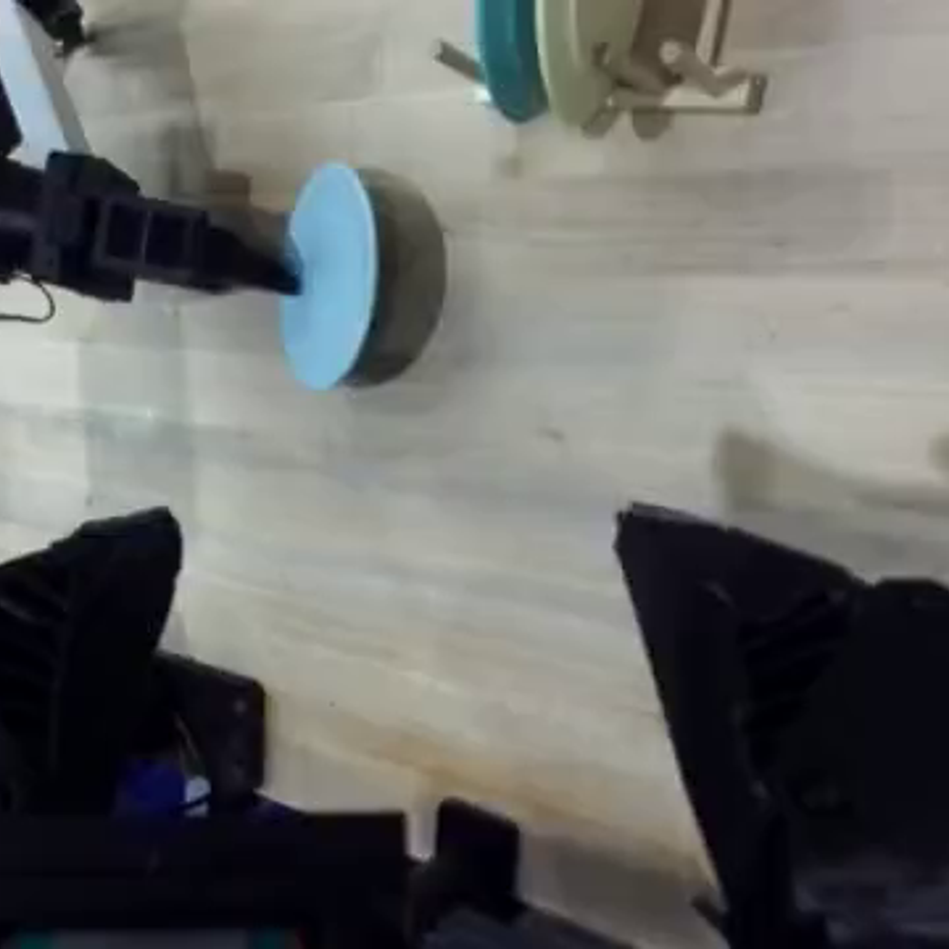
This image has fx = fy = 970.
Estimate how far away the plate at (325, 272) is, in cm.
47.9
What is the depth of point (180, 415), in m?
0.605
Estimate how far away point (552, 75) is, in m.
0.346
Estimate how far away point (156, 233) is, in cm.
48.1
